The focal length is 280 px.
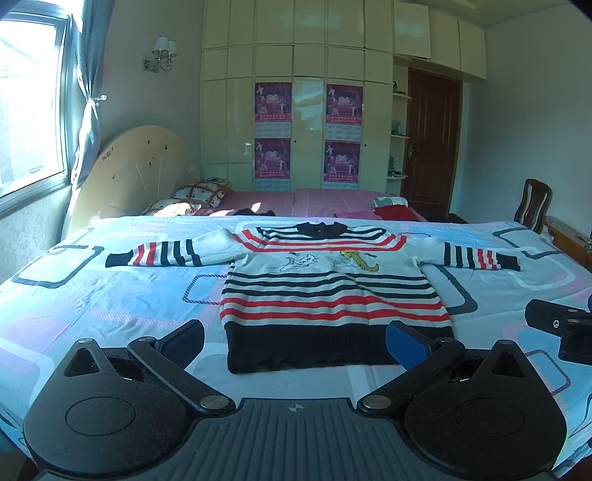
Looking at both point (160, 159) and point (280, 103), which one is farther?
point (280, 103)

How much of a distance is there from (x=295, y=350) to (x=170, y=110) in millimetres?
2319

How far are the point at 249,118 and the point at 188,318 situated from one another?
8.904ft

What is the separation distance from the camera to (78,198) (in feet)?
3.27

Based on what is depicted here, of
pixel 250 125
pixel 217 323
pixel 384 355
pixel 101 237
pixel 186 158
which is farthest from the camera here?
pixel 250 125

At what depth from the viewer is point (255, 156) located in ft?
9.24

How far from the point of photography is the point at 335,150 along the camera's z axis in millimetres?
2799

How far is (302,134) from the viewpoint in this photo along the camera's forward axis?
8.931 feet

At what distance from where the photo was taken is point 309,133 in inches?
107.03

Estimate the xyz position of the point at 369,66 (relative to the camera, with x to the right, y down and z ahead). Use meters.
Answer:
(0.758, -2.020, 2.358)

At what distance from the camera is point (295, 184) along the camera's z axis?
9.711ft

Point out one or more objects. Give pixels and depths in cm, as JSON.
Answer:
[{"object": "patterned pale-blue bedsheet", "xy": [111, 296], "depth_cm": 46.9}]

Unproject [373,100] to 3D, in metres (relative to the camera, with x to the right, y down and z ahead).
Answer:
(0.803, -1.676, 2.542)

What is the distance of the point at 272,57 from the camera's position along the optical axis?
231.9cm

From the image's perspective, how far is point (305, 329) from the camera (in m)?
0.43

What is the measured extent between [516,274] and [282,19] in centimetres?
305.7

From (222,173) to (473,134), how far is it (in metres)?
3.21
